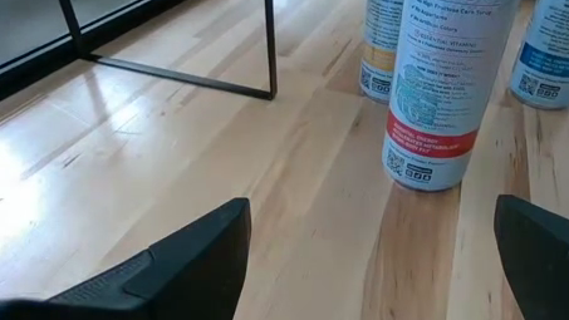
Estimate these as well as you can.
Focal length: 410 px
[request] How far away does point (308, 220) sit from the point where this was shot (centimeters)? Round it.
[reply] Approximately 24 cm
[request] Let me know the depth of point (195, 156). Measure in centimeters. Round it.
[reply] Approximately 29 cm
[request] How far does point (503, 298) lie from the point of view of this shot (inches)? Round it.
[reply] Approximately 8 in
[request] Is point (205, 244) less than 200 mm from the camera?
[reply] Yep
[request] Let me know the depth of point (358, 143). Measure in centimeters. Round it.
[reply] Approximately 30 cm
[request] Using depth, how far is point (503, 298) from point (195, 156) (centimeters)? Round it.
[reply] Approximately 21 cm
